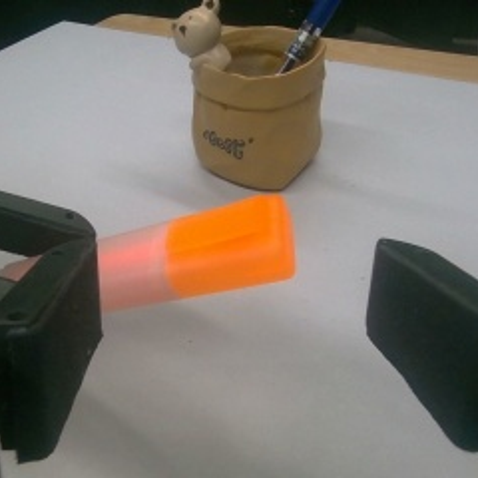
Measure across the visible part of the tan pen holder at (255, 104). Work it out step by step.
Physical size ≈ 10.2 cm
Opposite edges: (254, 187), (260, 28)
Size in the image = √((260 − 254)² + (187 − 28)²) = 159 px
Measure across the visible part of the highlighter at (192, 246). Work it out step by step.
Physical size ≈ 2.5 cm
Opposite edges: (187, 215), (202, 293)
Size in the image = √((202 − 187)² + (293 − 215)²) = 79 px
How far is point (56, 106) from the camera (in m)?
0.41
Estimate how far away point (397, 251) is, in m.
0.09
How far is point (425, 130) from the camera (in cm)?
30.3
